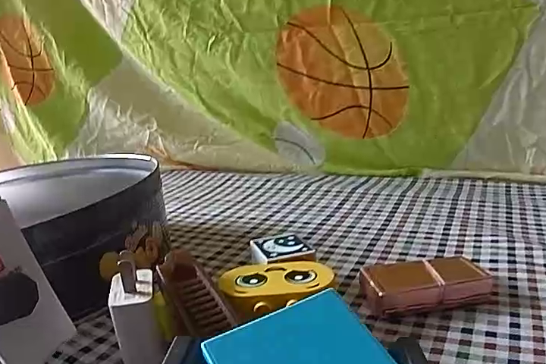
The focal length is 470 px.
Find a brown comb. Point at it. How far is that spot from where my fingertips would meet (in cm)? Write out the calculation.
Where the fingertips would meet: at (296, 355), depth ≈ 12.9 cm
Brown comb: at (192, 295), depth ≈ 22.9 cm
Ahead = object depth - fingertip depth = 22.9 - 12.9 = 10.0 cm
Right of the fingertips ≈ -5.1 cm
Down from the fingertips ≈ -0.2 cm
Straight-line distance = √(ahead² + right² + down²) = √(10.0² + (-5.1)² + (-0.2)²) = 11.2 cm
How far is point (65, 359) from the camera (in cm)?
23.1
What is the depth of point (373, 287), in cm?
26.2
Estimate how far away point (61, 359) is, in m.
0.229
